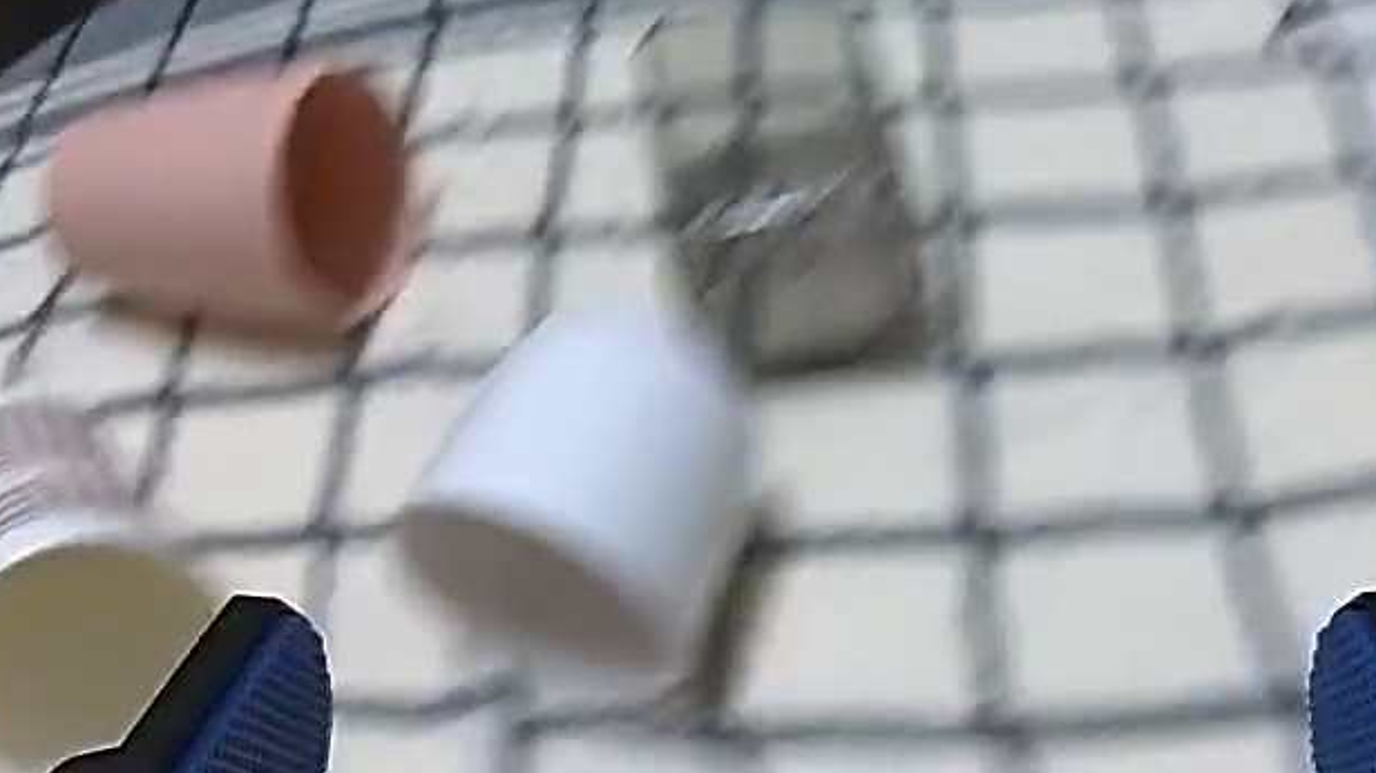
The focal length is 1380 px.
Taking the pink cup @ (x=233, y=199) as reference, the white cup @ (x=579, y=512) appears on the right side in the photo.
Vertical direction in the photo, the pink cup @ (x=233, y=199) to the white cup @ (x=579, y=512): down.
